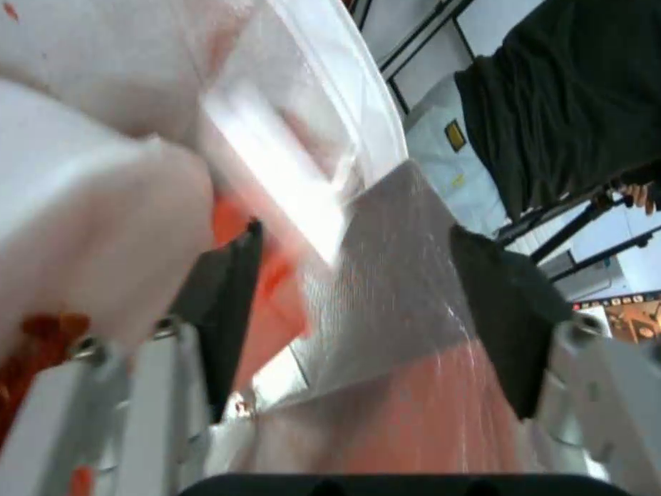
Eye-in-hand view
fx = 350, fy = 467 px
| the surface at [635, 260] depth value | 230.2 centimeters. |
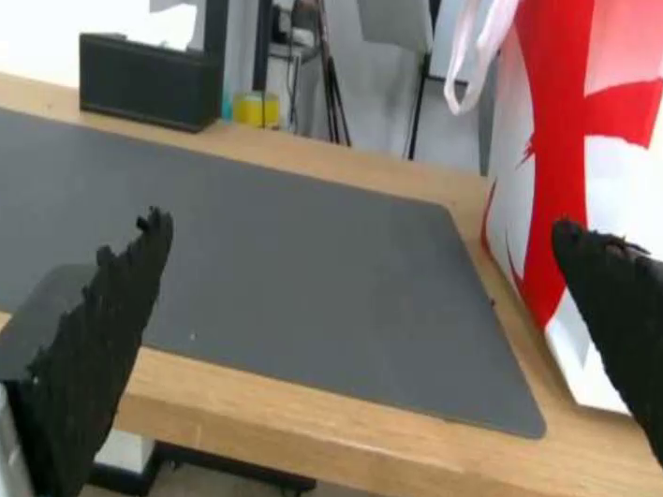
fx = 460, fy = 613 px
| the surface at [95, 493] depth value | 112.2 centimeters. |
